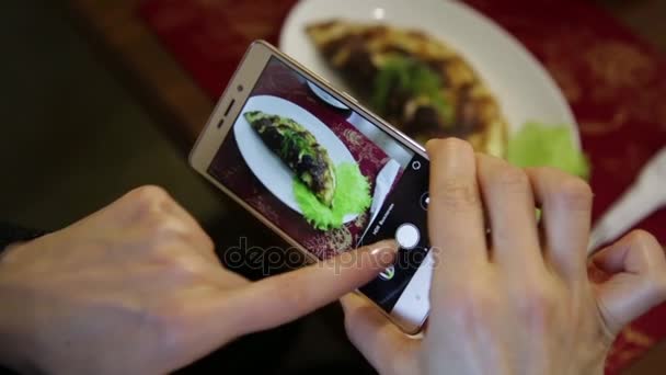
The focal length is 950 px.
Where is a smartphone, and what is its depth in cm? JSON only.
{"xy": [321, 174], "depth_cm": 50.0}
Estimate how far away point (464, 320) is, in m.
0.418
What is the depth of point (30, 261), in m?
0.453
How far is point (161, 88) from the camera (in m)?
0.604
